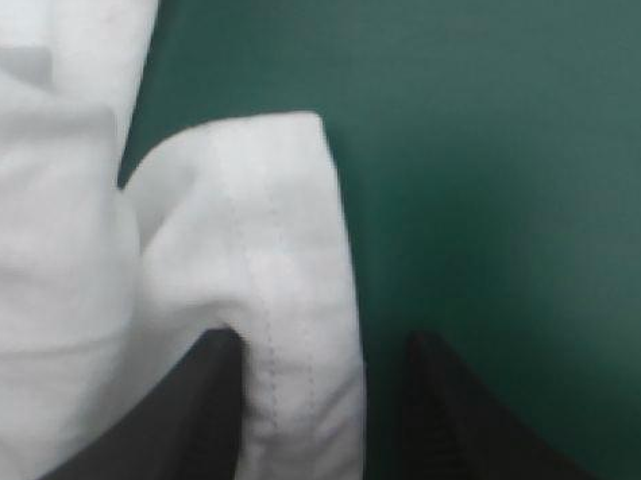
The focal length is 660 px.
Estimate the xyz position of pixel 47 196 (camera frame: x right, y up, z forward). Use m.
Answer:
(-0.040, 0.006, 0.097)

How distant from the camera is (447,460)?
0.091 meters

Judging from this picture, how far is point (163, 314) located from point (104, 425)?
2.0 cm

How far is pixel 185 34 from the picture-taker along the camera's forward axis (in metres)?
0.133

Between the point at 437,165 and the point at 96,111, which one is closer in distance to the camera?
the point at 96,111

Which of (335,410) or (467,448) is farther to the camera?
(335,410)

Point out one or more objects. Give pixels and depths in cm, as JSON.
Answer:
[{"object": "folded hem strip", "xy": [289, 259], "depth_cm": 11.4}]

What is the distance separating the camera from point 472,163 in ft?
0.409

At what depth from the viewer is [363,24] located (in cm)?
12.7

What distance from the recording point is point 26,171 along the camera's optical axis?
3.74 inches

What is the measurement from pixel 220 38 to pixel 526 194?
67 millimetres

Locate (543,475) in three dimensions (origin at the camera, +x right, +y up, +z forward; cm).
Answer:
(2.5, -2.6, 7.7)

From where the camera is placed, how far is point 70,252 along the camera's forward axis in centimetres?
10.0

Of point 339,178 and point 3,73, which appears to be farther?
point 339,178

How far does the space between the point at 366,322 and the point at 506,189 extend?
0.120 ft

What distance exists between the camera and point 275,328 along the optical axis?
113mm

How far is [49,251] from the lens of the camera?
99mm

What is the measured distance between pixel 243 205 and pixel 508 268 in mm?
50
